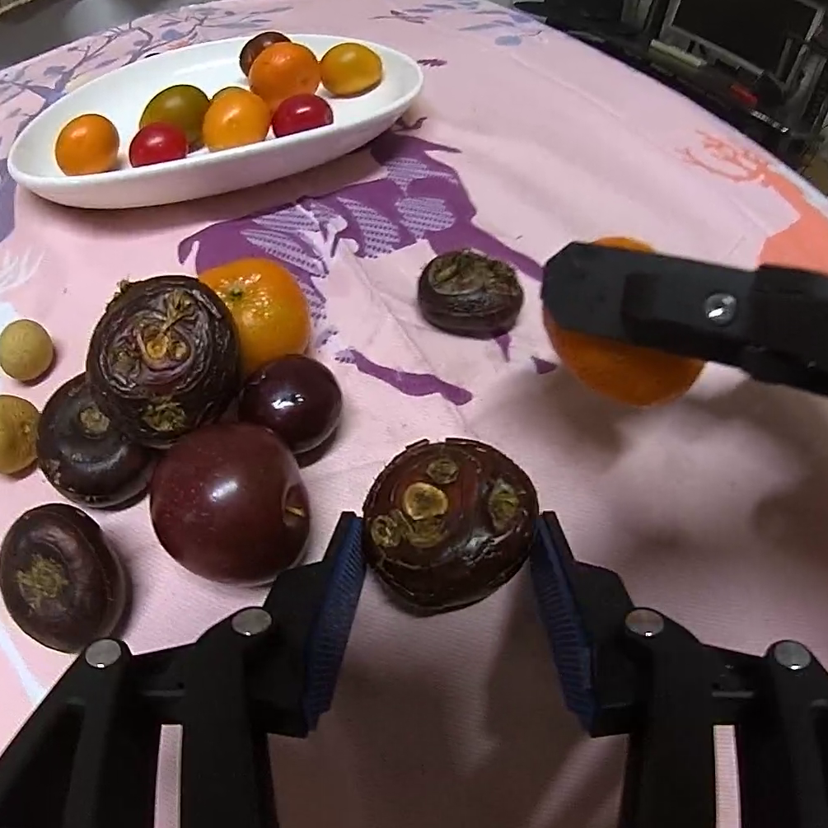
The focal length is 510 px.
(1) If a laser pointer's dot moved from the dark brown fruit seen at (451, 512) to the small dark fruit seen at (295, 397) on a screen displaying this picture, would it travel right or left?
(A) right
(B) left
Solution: (B) left
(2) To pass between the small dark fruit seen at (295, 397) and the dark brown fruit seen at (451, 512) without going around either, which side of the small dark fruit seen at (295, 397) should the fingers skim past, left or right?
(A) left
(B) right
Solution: (B) right
